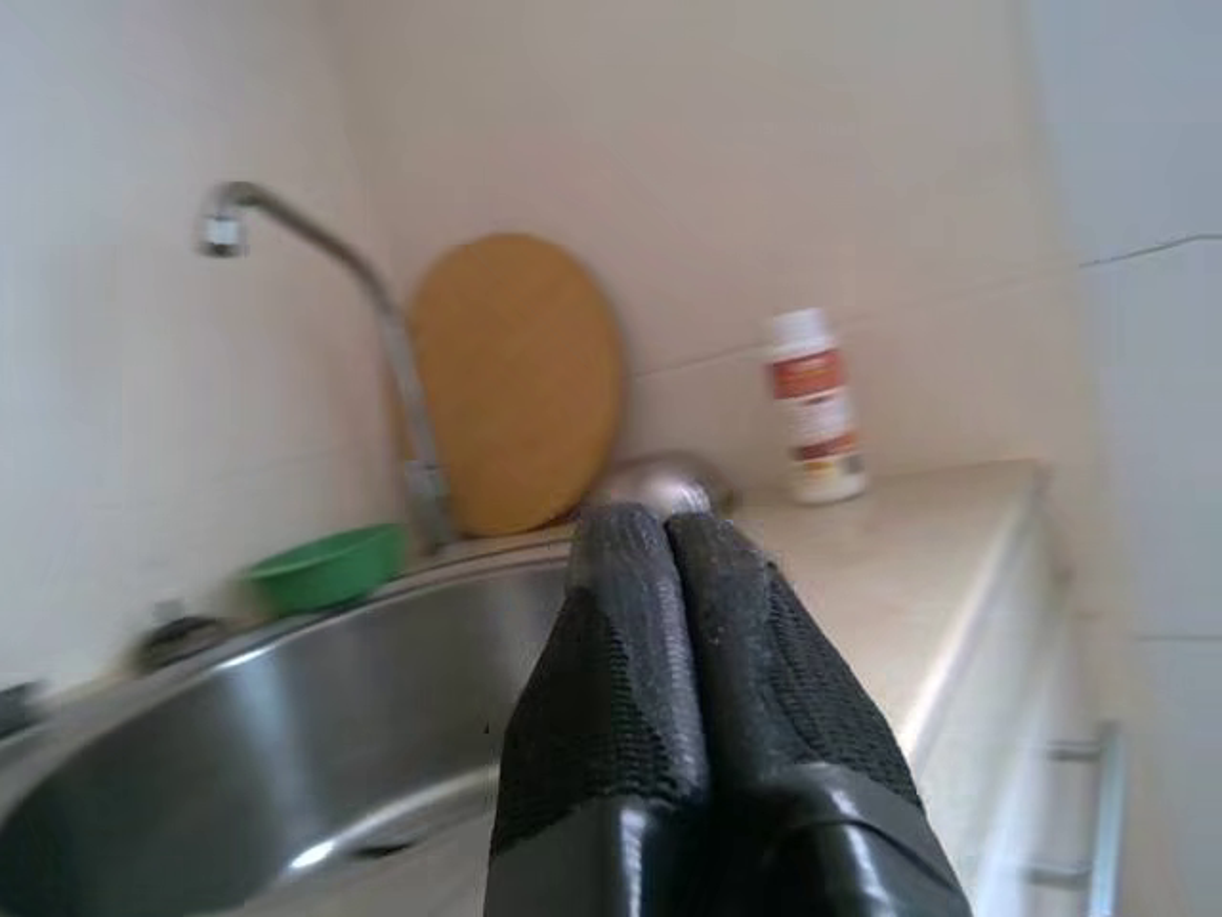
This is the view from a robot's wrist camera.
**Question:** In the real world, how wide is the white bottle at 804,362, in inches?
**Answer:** 1.8

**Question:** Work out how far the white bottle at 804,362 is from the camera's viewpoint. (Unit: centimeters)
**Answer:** 53.3

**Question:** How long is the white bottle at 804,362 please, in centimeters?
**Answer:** 13.3

